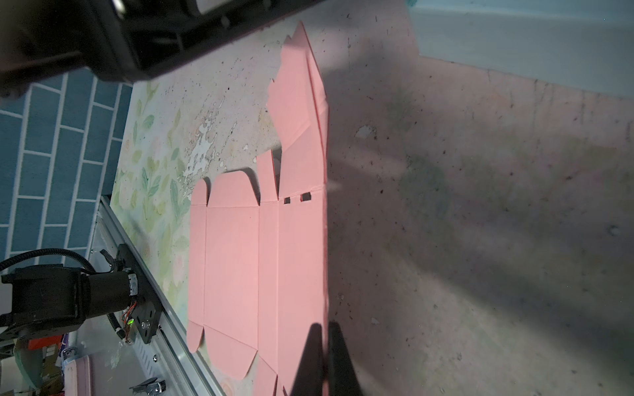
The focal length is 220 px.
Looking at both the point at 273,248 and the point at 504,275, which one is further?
the point at 273,248

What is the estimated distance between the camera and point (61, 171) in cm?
50.0

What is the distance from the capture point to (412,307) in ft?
0.508

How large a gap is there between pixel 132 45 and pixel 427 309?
186 mm

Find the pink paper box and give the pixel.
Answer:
[274,256]

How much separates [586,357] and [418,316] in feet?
0.257

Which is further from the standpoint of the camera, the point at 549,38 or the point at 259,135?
the point at 259,135

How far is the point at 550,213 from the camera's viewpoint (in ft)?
0.394

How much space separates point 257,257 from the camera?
0.218 metres

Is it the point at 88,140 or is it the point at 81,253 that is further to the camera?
the point at 81,253

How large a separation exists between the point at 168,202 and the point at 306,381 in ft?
1.283

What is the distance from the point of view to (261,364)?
21.3 cm

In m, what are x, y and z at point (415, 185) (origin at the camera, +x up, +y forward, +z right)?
(0.014, 0.158, 0.065)

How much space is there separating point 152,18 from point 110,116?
65.9cm

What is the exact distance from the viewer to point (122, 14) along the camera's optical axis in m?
0.061

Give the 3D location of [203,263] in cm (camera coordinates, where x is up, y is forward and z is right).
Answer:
(-6.8, 28.9, -15.3)

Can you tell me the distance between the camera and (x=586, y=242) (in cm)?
11.2

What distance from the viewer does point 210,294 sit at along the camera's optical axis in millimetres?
274
